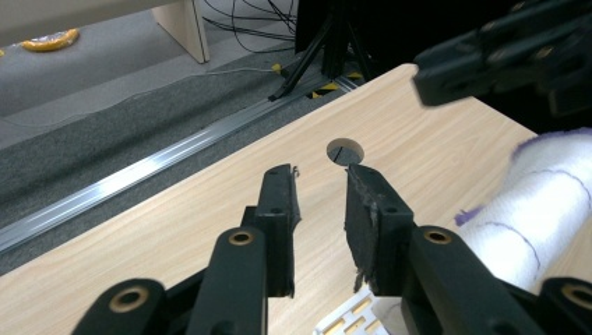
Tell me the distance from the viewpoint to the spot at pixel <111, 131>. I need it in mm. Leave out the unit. 1241
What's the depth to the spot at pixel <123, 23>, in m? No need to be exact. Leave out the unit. 1.78
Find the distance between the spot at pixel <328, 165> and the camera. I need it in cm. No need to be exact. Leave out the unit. 38
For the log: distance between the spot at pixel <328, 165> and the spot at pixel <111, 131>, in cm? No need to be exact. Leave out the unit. 118
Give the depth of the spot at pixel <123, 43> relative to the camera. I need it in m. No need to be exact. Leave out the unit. 1.64
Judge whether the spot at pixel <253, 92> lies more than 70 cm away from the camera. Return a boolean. true
